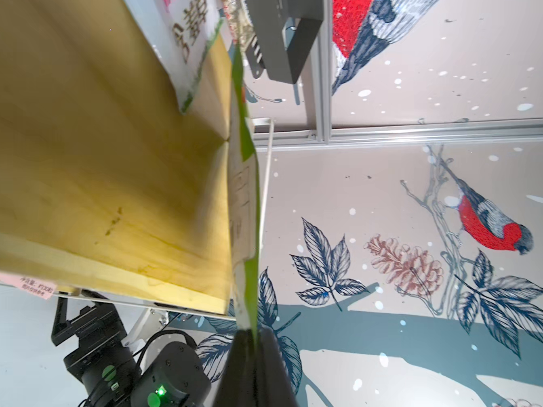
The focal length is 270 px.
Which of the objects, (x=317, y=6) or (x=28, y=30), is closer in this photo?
(x=28, y=30)

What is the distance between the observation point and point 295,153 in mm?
806

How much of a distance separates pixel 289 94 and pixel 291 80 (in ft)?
1.138

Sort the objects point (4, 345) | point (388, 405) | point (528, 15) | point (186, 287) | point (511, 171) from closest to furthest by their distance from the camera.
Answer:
point (186, 287) < point (4, 345) < point (528, 15) < point (388, 405) < point (511, 171)

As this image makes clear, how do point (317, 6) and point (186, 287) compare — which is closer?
point (186, 287)

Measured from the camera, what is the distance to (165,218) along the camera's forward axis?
150mm

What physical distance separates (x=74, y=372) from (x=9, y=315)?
0.468 ft

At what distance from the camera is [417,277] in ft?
2.171

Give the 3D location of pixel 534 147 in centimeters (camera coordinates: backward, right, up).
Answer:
(-67.9, 62.0, 12.7)

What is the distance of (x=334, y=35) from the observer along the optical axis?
50.6cm

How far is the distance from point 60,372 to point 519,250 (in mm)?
919

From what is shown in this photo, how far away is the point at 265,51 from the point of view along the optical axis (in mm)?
320

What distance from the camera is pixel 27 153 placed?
78 millimetres

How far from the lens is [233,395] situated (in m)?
0.068

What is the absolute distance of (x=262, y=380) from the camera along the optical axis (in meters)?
0.073

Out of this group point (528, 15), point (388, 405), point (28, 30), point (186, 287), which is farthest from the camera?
point (388, 405)

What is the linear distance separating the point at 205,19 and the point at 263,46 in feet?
0.479

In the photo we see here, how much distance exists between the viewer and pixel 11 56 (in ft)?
0.234

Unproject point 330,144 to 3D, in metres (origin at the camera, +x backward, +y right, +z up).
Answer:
(-0.779, 0.165, 0.159)

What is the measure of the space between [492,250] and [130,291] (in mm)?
760

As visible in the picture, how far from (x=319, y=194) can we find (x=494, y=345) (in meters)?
0.464

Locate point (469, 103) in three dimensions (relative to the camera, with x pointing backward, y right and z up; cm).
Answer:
(-64.0, 45.1, 21.6)

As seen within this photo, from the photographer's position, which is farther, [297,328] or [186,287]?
[297,328]
